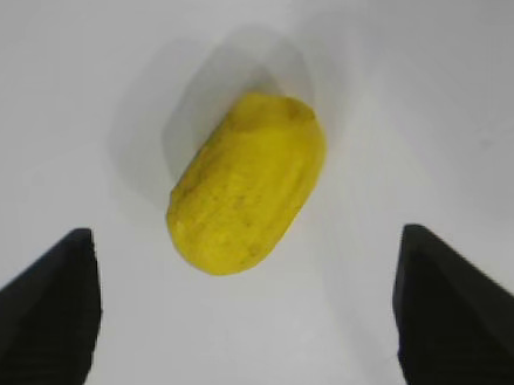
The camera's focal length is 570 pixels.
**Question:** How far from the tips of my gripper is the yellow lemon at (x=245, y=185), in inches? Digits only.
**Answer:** 2.8

